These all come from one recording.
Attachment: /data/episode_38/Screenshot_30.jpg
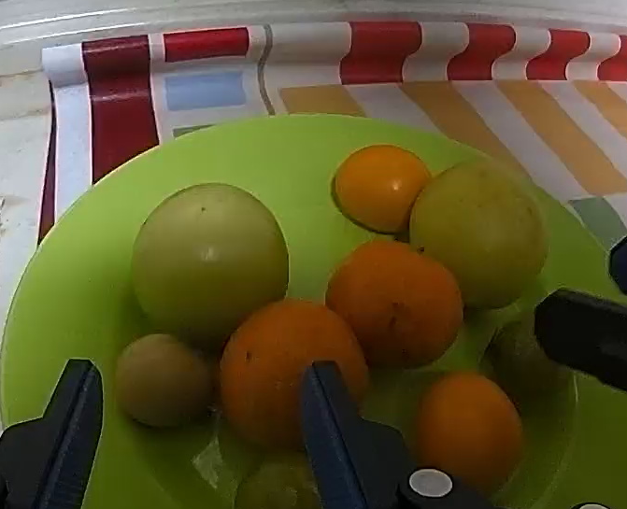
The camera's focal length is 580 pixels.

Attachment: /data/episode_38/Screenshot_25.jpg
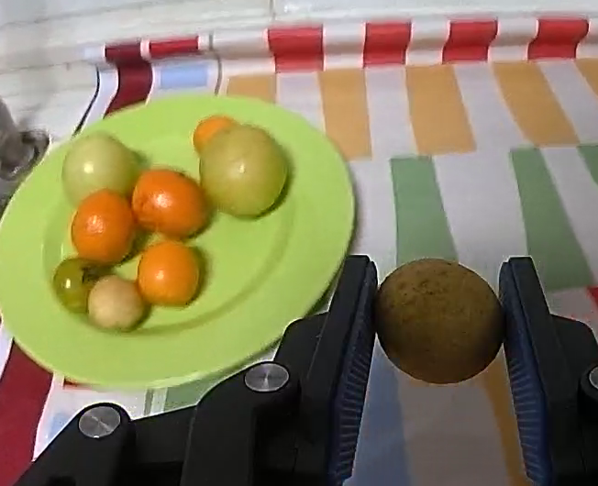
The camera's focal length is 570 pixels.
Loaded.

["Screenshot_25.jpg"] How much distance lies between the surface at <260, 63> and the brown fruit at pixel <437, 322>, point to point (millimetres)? about 368 mm
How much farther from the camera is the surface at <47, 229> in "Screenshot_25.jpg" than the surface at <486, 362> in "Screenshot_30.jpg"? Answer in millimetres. 140 mm
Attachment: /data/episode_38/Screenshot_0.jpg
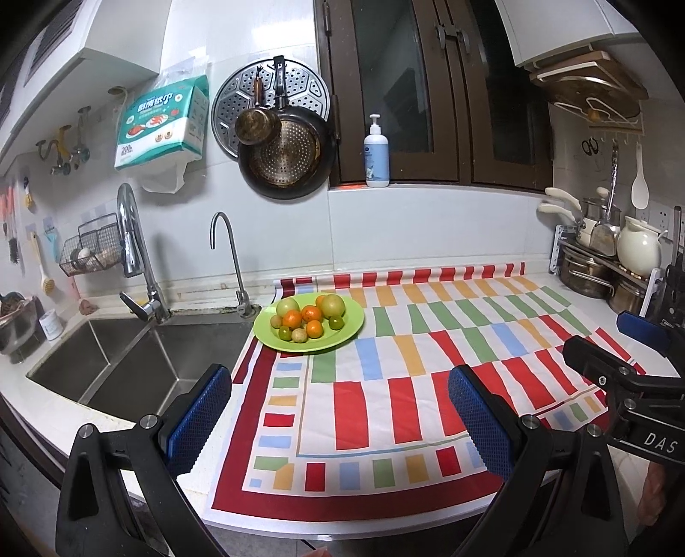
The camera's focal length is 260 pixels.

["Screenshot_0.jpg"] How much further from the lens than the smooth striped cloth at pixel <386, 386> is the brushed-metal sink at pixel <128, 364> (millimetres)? about 78 mm
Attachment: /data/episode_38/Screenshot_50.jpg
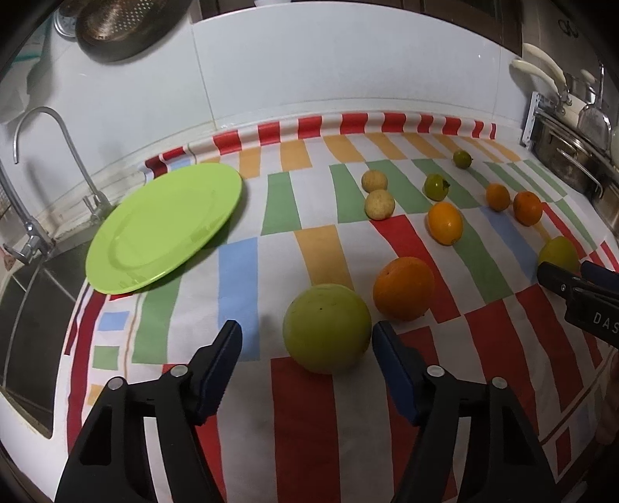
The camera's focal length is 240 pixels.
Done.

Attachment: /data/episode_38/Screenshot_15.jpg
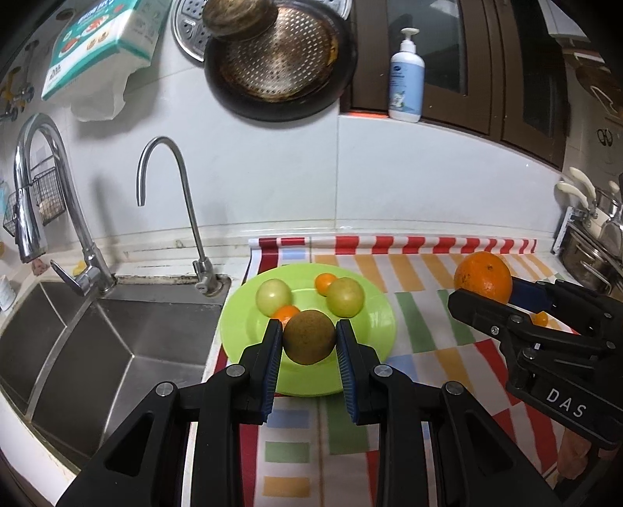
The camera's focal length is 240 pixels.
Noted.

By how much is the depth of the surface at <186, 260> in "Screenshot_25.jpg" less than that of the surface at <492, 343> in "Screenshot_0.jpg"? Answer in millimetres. 137 mm
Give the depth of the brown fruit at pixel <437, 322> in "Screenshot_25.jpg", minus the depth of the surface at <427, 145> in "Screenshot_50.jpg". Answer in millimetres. -218 mm
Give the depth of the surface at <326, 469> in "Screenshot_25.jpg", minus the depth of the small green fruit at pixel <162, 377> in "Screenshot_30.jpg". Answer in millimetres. -77 mm
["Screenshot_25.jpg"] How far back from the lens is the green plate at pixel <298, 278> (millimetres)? about 280 mm
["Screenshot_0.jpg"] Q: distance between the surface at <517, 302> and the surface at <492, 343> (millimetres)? about 205 mm
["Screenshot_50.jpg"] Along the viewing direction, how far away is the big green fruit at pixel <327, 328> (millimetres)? about 103 mm
